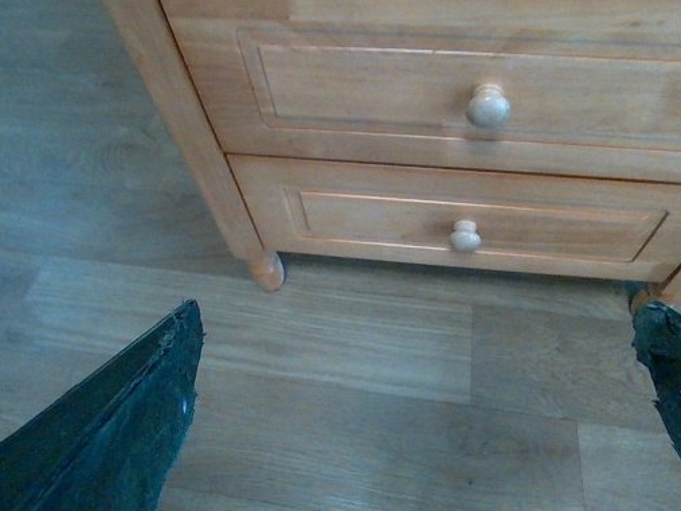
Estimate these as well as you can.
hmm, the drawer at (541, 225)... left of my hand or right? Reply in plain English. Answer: It's right for the drawer at (541, 225).
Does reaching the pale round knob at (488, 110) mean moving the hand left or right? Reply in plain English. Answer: Should be right.
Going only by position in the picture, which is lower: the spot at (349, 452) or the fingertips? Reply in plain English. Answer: In the picture, the spot at (349, 452) appears lower than the fingertips.
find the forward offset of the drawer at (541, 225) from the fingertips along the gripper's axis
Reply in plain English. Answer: About 0.288 meters along the axis.
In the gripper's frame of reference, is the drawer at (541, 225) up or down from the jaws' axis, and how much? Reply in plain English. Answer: The gripper's vertical error to the drawer at (541, 225), expressed in its own frame, is 0.169 meters down.
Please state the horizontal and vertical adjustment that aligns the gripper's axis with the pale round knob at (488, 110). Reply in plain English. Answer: Move the gripper 0.062 meters right and 0.044 meters down.
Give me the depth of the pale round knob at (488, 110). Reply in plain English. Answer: Approximately 0.311 meters.
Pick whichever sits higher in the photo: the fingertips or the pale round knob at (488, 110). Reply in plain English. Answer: The pale round knob at (488, 110) is higher in the photo.
